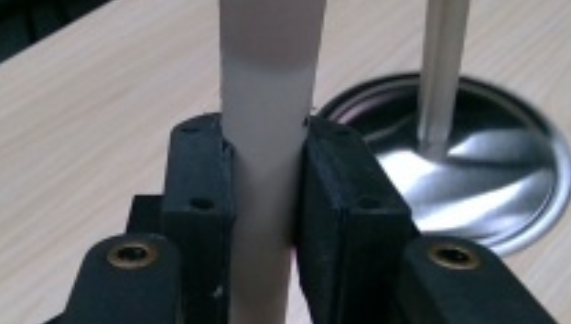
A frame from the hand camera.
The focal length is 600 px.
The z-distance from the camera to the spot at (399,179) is 34.0 cm.
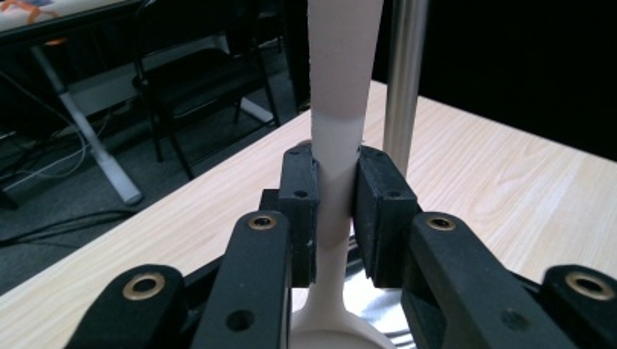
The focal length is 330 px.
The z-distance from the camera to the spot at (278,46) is 238.9 cm.
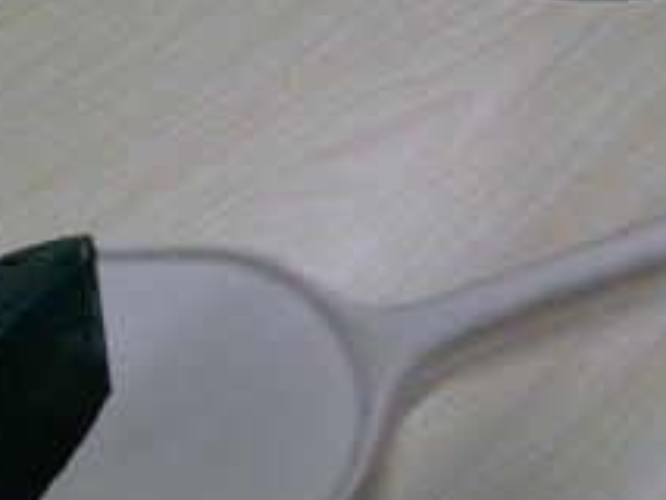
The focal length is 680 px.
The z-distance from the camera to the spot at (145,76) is 26.9 cm.
